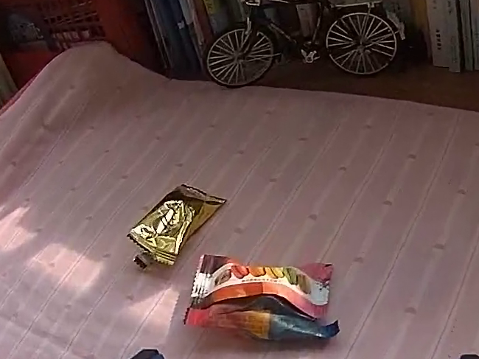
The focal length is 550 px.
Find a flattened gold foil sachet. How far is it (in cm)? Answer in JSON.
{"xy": [175, 226], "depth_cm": 36.9}
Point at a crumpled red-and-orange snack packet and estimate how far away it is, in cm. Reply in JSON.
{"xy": [261, 300], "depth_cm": 30.5}
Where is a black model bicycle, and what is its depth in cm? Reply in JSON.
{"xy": [303, 42], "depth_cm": 47.5}
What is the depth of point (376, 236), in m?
0.356
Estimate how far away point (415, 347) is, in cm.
29.9
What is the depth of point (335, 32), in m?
0.453
